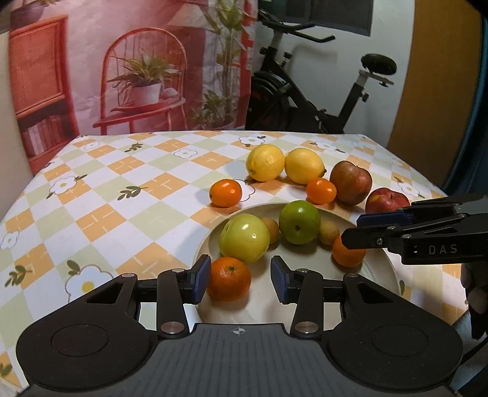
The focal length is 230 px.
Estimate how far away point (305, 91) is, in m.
1.43
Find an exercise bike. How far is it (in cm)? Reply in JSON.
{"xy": [270, 111], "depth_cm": 138.0}
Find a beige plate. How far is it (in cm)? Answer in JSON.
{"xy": [261, 306], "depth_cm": 18.5}
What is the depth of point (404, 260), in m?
0.12
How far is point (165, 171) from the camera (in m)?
0.36
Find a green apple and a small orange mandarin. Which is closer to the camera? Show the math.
Green apple: at (244, 236), depth ≈ 19.6 cm
Small orange mandarin: at (226, 192), depth ≈ 28.1 cm
Compare the depths: 19.6 < 28.1
Closer to the camera: green apple
